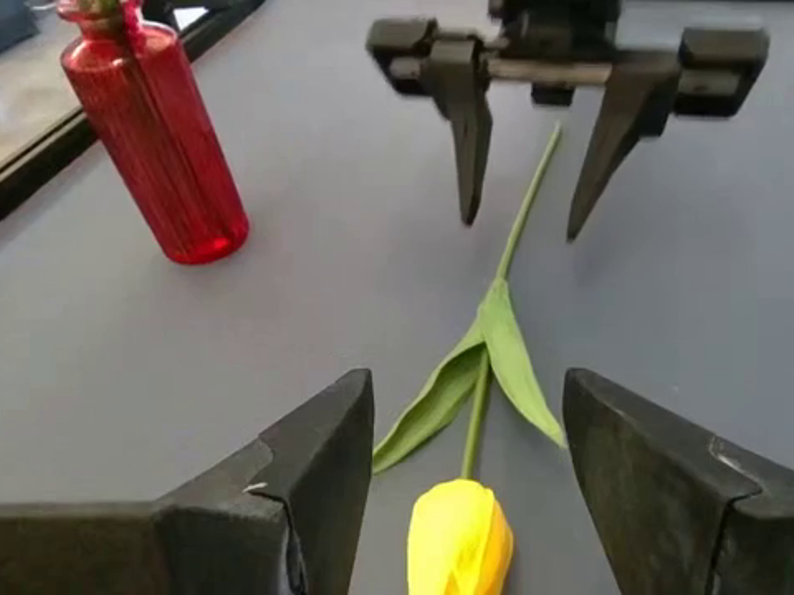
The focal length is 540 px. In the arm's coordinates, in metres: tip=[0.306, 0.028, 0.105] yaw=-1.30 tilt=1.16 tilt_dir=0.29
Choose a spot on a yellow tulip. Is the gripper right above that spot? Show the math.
Yellow tulip: at (459, 544)
Where the gripper would land: (463, 556)
Gap right in the image ≈ -0.001 m
Gap up in the image ≈ 0.003 m
Image right, in the arm's axes = (cos(yaw), sin(yaw)) = (cos(-1.30), sin(-1.30)) = (0.267, -0.964)
Image up, in the arm's axes = (-sin(yaw), cos(yaw)) = (0.964, 0.267)
Move = gap right * image right + gap up * image up = -0.001 * (0.267, -0.964) + 0.003 * (0.964, 0.267) = (0.003, 0.002) m
Goal = tip + move = (0.306, 0.028) + (0.003, 0.002) = (0.309, 0.030) m
Length of the move = sqrt(0.003^2 + 0.002^2) = 0.004 m
Lined up (within 0.02 m)? 0.004 < 0.02, so yes
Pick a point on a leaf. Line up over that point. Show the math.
Leaf: at (510, 362)
Where the gripper would land: (463, 556)
Gap right in the image ≈ 0.025 m
Gap up in the image ≈ 0.087 m
Image right, in the arm's axes = (cos(yaw), sin(yaw)) = (cos(-1.30), sin(-1.30)) = (0.267, -0.964)
Image up, in the arm's axes = (-sin(yaw), cos(yaw)) = (0.964, 0.267)
Move = gap right * image right + gap up * image up = 0.025 * (0.267, -0.964) + 0.087 * (0.964, 0.267) = (0.091, -0.001) m
Goal = tip + move = (0.306, 0.028) + (0.091, -0.001) = (0.397, 0.027) m
Length of the move = sqrt(0.091^2 + (-0.001)^2) = 0.091 m
Lined up to begin with (within 0.02 m)? 0.091 >= 0.02, so no
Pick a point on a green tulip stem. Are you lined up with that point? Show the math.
Green tulip stem: at (482, 389)
Where the gripper would land: (463, 556)
Gap right in the image ≈ 0.012 m
Gap up in the image ≈ 0.079 m
Image right, in the arm's axes = (cos(yaw), sin(yaw)) = (cos(-1.30), sin(-1.30)) = (0.267, -0.964)
Image up, in the arm's axes = (-sin(yaw), cos(yaw)) = (0.964, 0.267)
Move = gap right * image right + gap up * image up = 0.012 * (0.267, -0.964) + 0.079 * (0.964, 0.267) = (0.079, 0.010) m
Goal = tip + move = (0.306, 0.028) + (0.079, 0.010) = (0.385, 0.038) m
Length of the move = sqrt(0.079^2 + 0.010^2) = 0.080 m
Lined up (within 0.02 m)? 0.080 >= 0.02, so no
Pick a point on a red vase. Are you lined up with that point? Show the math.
Red vase: at (124, 63)
Where the gripper would land: (463, 556)
Gap right in the image ≈ -0.139 m
Gap up in the image ≈ 0.175 m
Image right, in the arm's axes = (cos(yaw), sin(yaw)) = (cos(-1.30), sin(-1.30)) = (0.267, -0.964)
Image up, in the arm's axes = (-sin(yaw), cos(yaw)) = (0.964, 0.267)
Move = gap right * image right + gap up * image up = -0.139 * (0.267, -0.964) + 0.175 * (0.964, 0.267) = (0.132, 0.181) m
Goal = tip + move = (0.306, 0.028) + (0.132, 0.181) = (0.438, 0.209) m
Length of the move = sqrt(0.132^2 + 0.181^2) = 0.224 m
Lined up (within 0.02 m)? 0.224 >= 0.02, so no
